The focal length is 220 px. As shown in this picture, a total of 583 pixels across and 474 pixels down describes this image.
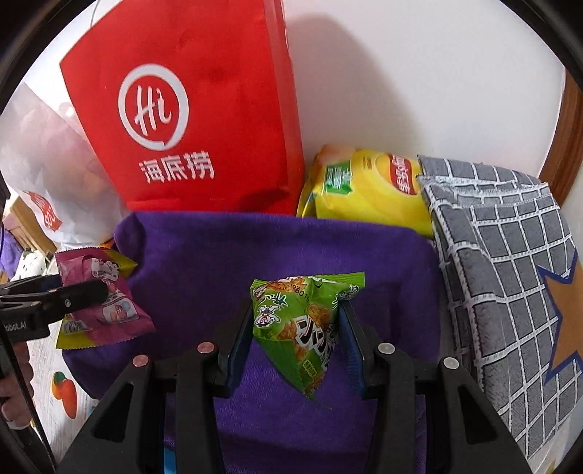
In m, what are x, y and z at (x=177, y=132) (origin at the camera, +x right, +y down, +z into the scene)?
(-0.099, -0.096, 0.150)

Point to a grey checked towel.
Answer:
(510,263)

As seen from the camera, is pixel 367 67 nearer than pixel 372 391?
No

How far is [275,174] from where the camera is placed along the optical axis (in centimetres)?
17.7

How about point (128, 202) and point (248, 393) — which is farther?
point (128, 202)

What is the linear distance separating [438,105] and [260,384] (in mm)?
356

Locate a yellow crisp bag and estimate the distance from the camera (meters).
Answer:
[364, 190], 0.206 meters

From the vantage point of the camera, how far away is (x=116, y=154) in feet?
0.551

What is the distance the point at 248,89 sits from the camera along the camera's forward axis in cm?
11.9

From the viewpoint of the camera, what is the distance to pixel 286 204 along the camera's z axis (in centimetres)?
20.6

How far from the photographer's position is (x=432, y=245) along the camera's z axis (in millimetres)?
193

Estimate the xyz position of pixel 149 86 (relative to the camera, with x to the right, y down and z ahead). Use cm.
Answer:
(-11.6, -12.8, 11.3)

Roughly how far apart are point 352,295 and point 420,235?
0.353 feet

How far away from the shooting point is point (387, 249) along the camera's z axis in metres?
0.181

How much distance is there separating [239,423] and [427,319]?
0.509 ft

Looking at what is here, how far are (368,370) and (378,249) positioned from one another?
0.443 feet

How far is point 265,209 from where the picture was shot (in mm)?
209

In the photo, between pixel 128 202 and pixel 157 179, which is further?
pixel 128 202

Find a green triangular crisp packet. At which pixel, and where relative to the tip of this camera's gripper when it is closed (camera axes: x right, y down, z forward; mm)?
(299, 321), offset (0, -7, -42)

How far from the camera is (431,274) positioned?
15.4 centimetres
